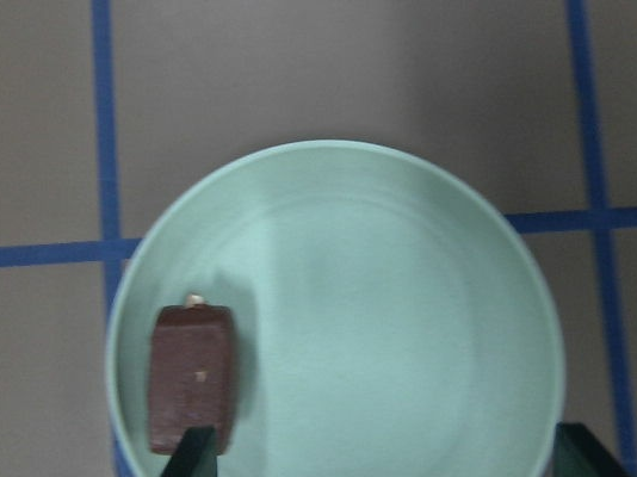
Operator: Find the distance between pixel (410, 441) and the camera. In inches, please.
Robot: 10.2 inches
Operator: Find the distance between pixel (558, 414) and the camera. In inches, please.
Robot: 9.3 inches
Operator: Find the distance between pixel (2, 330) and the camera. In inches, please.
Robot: 10.8 inches
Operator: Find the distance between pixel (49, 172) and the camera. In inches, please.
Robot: 11.0 inches
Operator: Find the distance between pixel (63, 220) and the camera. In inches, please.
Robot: 10.9 inches
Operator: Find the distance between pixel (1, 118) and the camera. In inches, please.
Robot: 11.1 inches
